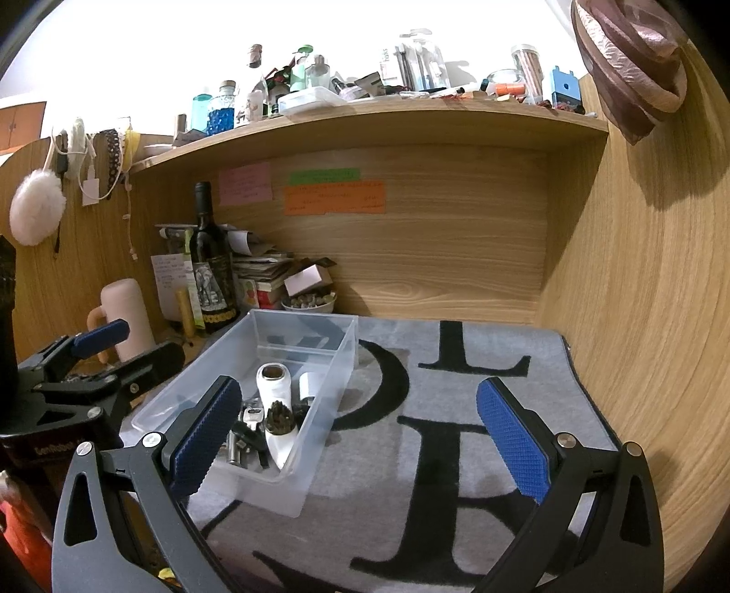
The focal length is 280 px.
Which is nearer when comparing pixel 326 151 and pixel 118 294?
pixel 118 294

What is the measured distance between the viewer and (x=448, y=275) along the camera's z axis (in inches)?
20.54

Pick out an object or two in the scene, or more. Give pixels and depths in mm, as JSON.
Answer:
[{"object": "grey mat", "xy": [456, 456], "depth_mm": 234}]

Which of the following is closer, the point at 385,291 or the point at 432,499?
the point at 432,499

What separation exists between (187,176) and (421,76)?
0.55 meters

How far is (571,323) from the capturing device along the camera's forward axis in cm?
34.3

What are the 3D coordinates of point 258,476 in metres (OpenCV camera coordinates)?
(-0.066, 0.115, 0.153)

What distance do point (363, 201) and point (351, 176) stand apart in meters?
0.06

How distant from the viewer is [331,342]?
1.292 ft

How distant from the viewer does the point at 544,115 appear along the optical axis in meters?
0.21

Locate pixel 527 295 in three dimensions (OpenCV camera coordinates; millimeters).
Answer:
(338, -15, 489)

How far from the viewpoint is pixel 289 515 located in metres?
0.18

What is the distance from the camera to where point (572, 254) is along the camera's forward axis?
342 millimetres

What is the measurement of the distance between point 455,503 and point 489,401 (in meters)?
0.16

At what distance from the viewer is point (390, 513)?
183 millimetres

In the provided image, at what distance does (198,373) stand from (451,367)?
32.8cm

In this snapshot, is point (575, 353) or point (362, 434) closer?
point (362, 434)

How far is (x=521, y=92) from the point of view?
0.746 ft
